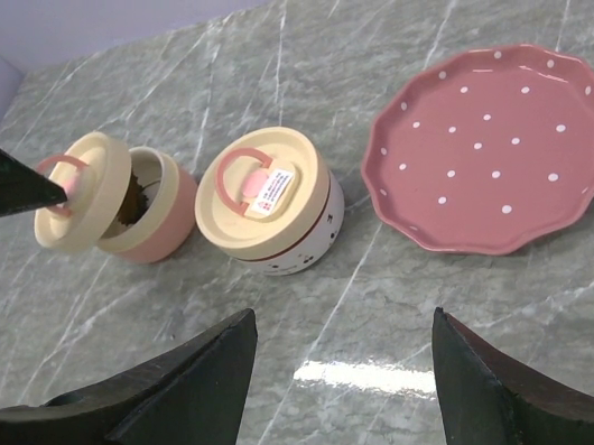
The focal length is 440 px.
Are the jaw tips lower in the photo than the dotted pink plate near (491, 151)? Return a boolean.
True.
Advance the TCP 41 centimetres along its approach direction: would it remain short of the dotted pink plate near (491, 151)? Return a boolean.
False
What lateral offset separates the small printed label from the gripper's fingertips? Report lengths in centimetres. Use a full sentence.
The off-center distance of the small printed label from the gripper centerline is 6.4 centimetres to the left.
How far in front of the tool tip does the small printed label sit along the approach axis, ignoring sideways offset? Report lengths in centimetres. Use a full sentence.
The forward offset of the small printed label from the gripper's fingertips along the gripper's pointing direction is 18.3 centimetres.
